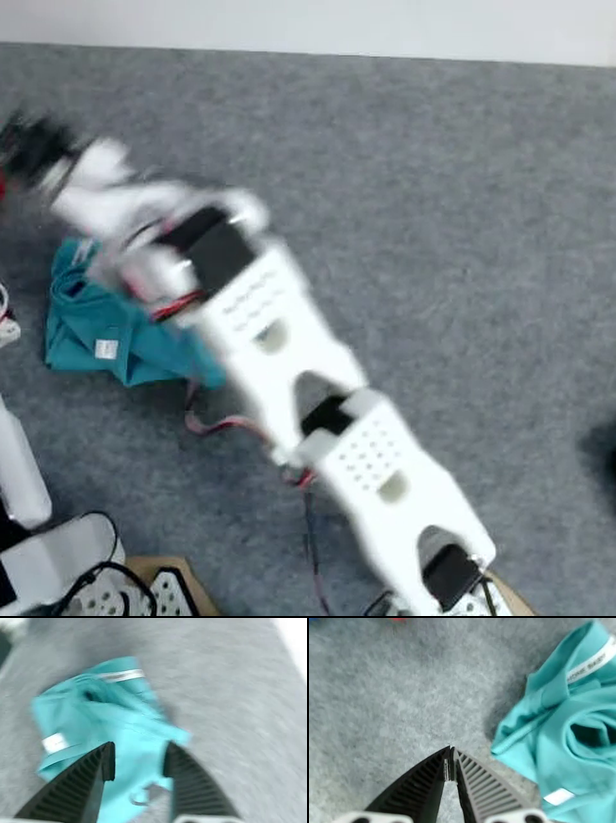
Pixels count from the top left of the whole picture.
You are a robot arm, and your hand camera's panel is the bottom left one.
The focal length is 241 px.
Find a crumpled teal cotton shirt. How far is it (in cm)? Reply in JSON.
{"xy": [104, 701], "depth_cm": 26.5}
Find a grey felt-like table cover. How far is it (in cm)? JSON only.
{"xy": [227, 685], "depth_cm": 35.9}
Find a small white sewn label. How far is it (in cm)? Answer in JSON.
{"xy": [54, 742], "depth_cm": 25.2}
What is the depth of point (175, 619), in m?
0.380
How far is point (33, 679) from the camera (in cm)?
29.5
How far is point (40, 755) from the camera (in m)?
0.271
